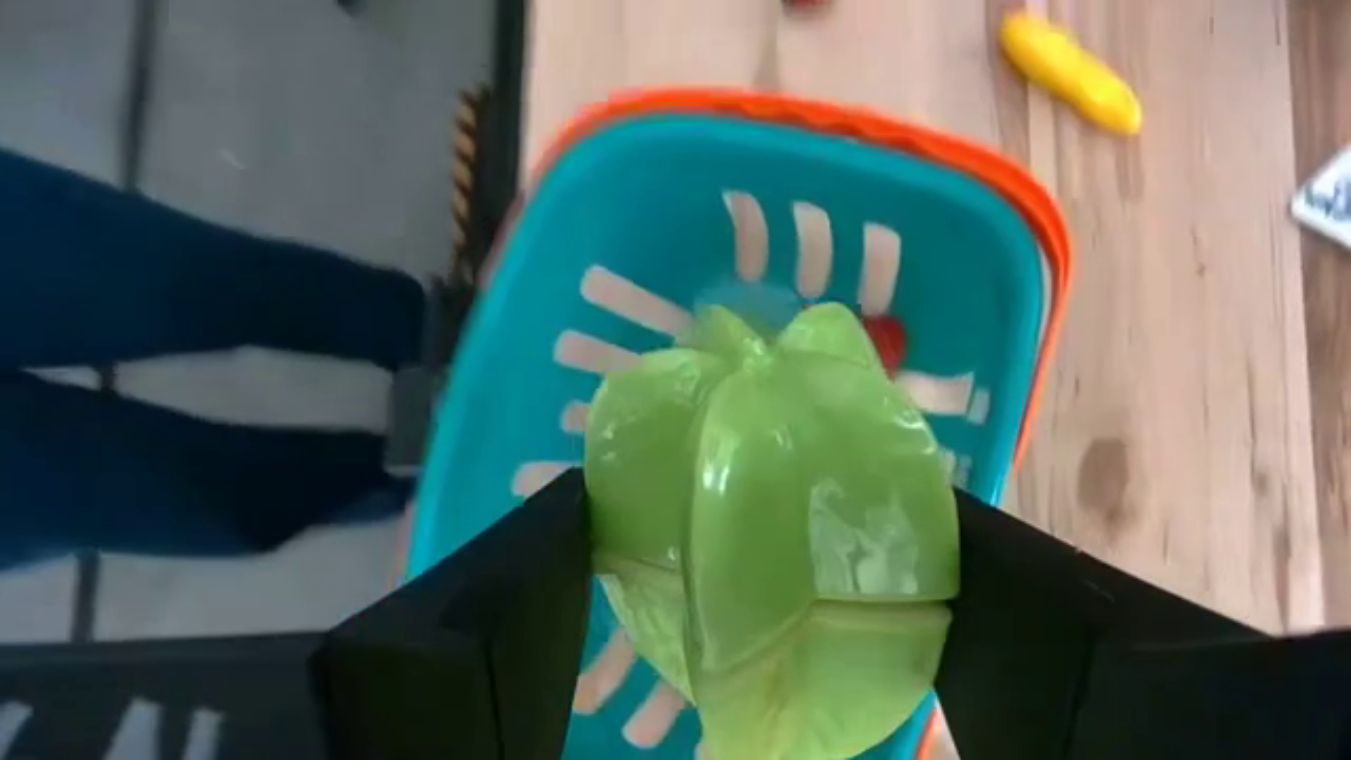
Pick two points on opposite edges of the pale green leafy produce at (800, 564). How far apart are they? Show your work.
Real span ≈ 6.0 cm
Edges: (658, 351), (903, 718)
Span in pixels = sqrt((903 - 658)^2 + (718 - 351)^2) = 441 px
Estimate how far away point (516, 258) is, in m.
0.22
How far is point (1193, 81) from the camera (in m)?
0.26
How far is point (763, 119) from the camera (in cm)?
21.7
